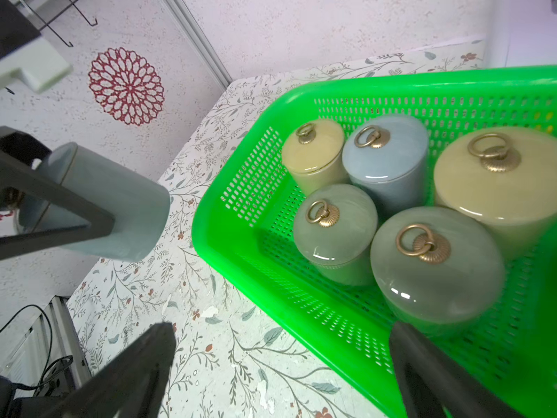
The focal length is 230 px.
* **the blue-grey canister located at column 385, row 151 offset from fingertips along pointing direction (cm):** 16
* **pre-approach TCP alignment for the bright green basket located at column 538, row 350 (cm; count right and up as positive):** [19, -8]
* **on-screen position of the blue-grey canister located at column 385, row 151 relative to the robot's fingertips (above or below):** above
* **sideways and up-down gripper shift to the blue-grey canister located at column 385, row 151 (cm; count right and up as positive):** [10, 3]
